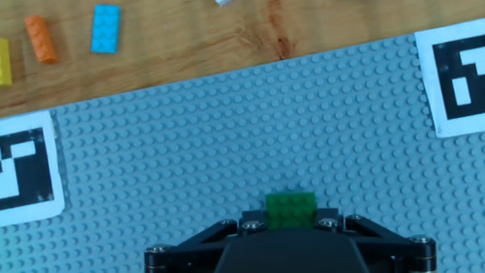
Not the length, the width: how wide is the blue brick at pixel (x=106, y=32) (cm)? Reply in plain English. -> roughly 1.7cm
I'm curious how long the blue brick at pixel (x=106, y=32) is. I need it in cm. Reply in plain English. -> 3.1cm end to end.
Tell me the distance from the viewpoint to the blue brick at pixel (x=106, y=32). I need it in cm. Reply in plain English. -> Approximately 29.2cm.
